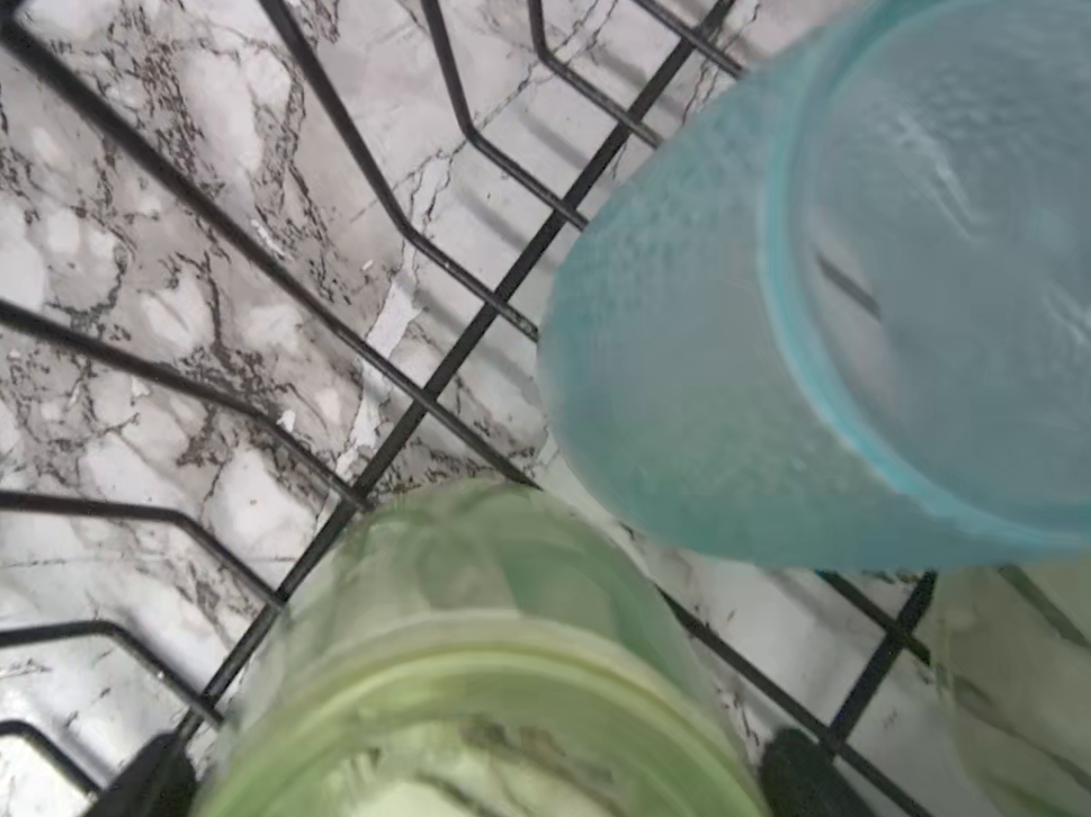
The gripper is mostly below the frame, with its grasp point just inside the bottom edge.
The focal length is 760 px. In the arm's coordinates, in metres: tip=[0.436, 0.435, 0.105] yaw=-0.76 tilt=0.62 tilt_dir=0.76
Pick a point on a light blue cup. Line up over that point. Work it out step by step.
Light blue cup: pixel (686, 356)
Going straight down, the gripper lands at: (446, 632)
Gap right in the image ≈ 0.027 m
Gap up in the image ≈ 0.049 m
Image right, in the arm's axes = (cos(yaw), sin(yaw)) = (cos(-0.76), sin(-0.76)) = (0.725, -0.689)
Image up, in the arm's axes = (-sin(yaw), cos(yaw)) = (0.689, 0.725)
Move = gap right × image right + gap up × image up = 0.027 × (0.725, -0.689) + 0.049 × (0.689, 0.725) = (0.053, 0.017) m
Goal = tip + move = (0.436, 0.435) + (0.053, 0.017) = (0.489, 0.452) m
Length of the move = √(0.053² + 0.017²) = 0.056 m
Already lined up (within 0.02 m)? 0.056 ≥ 0.02, so no
